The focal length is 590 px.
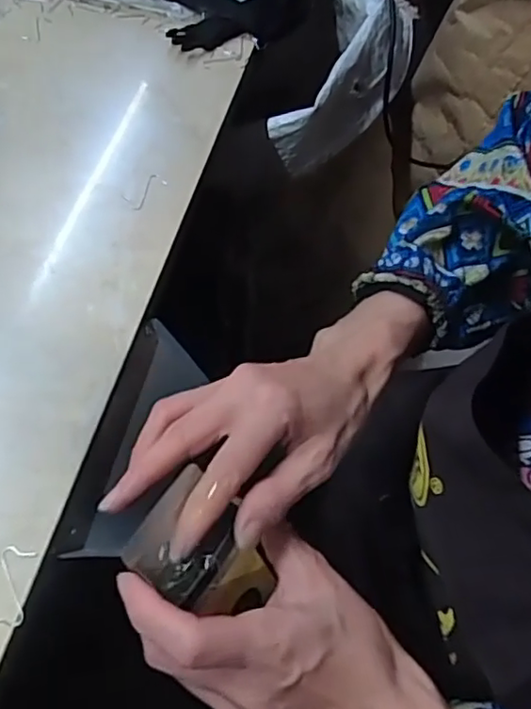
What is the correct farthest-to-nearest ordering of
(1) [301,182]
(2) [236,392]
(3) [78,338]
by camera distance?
1. (1) [301,182]
2. (3) [78,338]
3. (2) [236,392]

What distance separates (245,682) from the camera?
0.275 meters

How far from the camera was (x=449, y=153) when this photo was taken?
3.359 feet

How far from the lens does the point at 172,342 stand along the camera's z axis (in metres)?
0.388

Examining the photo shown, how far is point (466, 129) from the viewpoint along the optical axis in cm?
99.6

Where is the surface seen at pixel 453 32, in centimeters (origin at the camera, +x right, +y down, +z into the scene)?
(30.9, -53.1, 94.3)

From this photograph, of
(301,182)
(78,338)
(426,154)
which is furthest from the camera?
(426,154)

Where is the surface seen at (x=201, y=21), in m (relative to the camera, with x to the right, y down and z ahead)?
(-0.058, -0.300, 0.499)

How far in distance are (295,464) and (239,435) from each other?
3.3 cm

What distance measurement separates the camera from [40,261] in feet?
1.251

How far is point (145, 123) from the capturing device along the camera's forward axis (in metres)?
0.449

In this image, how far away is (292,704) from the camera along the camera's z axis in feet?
0.926

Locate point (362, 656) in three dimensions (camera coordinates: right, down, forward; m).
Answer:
(0.044, 0.137, 0.297)

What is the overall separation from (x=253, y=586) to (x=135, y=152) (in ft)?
1.017

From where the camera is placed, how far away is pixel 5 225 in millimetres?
398

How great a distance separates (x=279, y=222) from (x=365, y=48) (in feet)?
0.758

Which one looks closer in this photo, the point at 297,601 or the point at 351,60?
the point at 297,601

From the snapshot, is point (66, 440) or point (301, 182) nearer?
point (66, 440)

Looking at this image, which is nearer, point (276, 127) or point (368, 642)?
point (368, 642)

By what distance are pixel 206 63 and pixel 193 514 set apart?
15.12 inches

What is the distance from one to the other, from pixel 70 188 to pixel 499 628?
371mm

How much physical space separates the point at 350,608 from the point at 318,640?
2.6cm

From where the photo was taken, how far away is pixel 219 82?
18.96 inches
